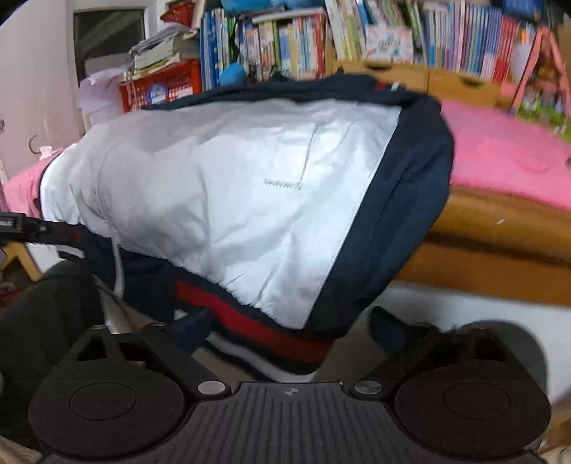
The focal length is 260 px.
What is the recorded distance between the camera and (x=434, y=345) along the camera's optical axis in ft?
0.236

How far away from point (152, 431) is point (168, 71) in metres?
0.869

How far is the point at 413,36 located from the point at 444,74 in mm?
133

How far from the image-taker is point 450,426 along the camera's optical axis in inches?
1.45

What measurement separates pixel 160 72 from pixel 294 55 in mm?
405

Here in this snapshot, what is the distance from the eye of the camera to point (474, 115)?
33.1cm

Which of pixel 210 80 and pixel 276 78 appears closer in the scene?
pixel 276 78

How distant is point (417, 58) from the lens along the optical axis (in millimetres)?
473

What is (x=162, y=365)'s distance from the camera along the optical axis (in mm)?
63

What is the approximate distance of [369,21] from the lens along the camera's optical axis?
485 millimetres

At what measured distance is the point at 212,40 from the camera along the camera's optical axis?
1.824 ft

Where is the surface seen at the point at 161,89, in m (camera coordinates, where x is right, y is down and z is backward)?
(-0.406, -0.488, -0.663)

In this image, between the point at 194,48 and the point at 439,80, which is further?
the point at 194,48

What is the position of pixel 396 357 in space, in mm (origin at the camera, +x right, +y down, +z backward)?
(30, 32, -68)

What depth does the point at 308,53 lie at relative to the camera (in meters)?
0.563

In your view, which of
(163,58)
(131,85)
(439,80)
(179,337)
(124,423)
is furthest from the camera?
(131,85)

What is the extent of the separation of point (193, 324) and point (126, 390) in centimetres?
5.8

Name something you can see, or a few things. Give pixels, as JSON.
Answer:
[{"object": "blanket", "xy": [506, 157]}]
